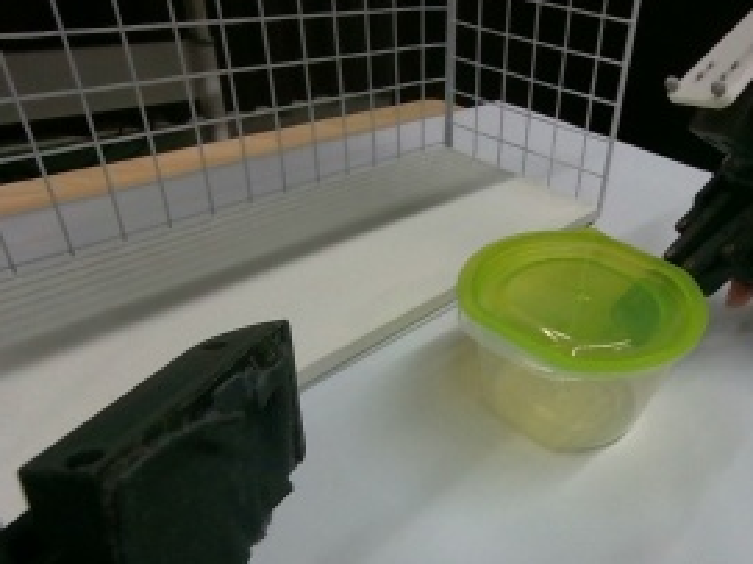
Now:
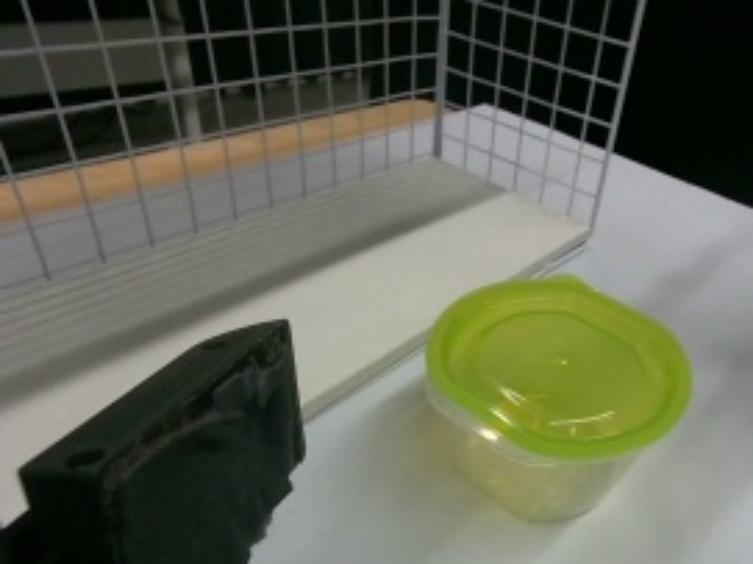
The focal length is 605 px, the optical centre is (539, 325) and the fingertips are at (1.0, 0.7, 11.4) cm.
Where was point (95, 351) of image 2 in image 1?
[114, 317]
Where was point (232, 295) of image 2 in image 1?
[248, 267]
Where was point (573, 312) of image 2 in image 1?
[593, 259]
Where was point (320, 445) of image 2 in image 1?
[346, 394]
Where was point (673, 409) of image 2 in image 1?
[691, 332]
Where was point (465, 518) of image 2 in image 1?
[493, 447]
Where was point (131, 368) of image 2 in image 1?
[149, 331]
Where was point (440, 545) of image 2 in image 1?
[468, 475]
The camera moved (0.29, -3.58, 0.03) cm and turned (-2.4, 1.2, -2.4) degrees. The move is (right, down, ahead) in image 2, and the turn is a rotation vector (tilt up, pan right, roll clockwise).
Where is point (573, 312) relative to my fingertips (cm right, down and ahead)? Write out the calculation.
Same point in image 1: (593, 259)
Lens distortion: small
With the camera's turn undone = (593, 259) rotated by (2.4, -1.2, 2.4) degrees = (584, 235)
Shift in y = 235 − 312 = -77 px
Pixels from centre = 235 − 325 = -90 px
Depth = (focal length × move down − pixels from centre × move ahead) ÷ shift = (605 × (-3.58) − (-90) × 0.03) ÷ (-77) = (-2165.9 − (-2.7)) ÷ (-77) = -2163.2 ÷ (-77) = 28.1 cm
Right of the camera = (x − centre x) × depth ÷ focal length = (573 − 539) × 28.1 ÷ 605 = 1.6 cm
Down from the camera = (y − centre y) × depth ÷ focal length = (312 − 325) × 28.1 ÷ 605 = -0.6 cm
From the fingertips = (right, down, depth) − fingertips = (1.6, -0.6, 28.1) − (1.0, 0.7, 11.4) = (0.6, -1.3, 16.7) cm
Between the fingers? no
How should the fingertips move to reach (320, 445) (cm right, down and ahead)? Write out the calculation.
Same point in image 1: (346, 394)
Lens distortion: small
With the camera's turn undone = (346, 394) rotated by (2.4, -1.2, 2.4) degrees = (330, 360)
Shift in y = 360 − 445 = -85 px
Pixels from centre = 360 − 325 = 35 px
Depth = (focal length × move down − pixels from centre × move ahead) ÷ shift = (605 × (-3.58) − 35 × 0.03) ÷ (-85) = (-2165.9 − 1.05) ÷ (-85) = -2166.95 ÷ (-85) = 25.5 cm
Right of the camera = (x − centre x) × depth ÷ focal length = (320 − 539) × 25.5 ÷ 605 = -9.2 cm
Down from the camera = (y − centre y) × depth ÷ focal length = (445 − 325) × 25.5 ÷ 605 = 5.1 cm
From the fingertips = (right, down, depth) − fingertips = (-9.2, 5.1, 25.5) − (1.0, 0.7, 11.4) = (-10.2, 4.4, 14.1) cm
Between the fingers? no
